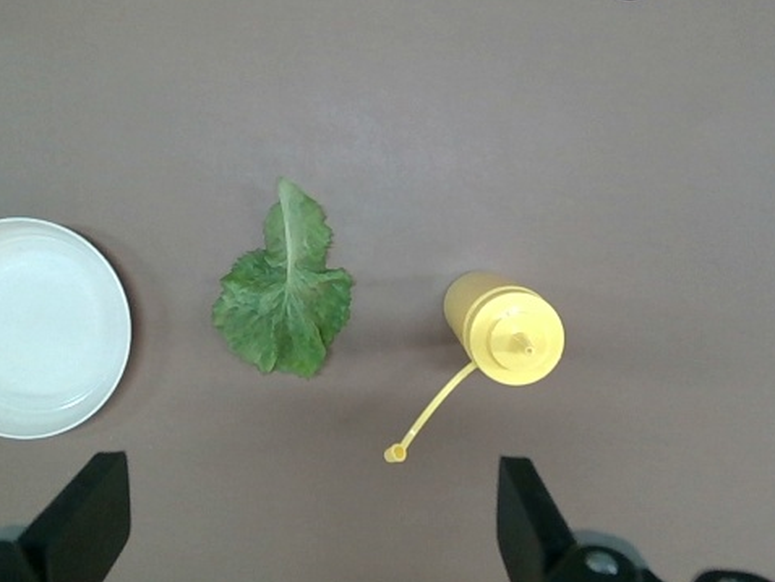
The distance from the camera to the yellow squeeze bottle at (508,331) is 15.7 inches.
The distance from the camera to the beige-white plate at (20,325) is 22.6 inches.
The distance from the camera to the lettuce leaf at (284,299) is 21.9 inches.
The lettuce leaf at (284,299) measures 4.4 inches across.
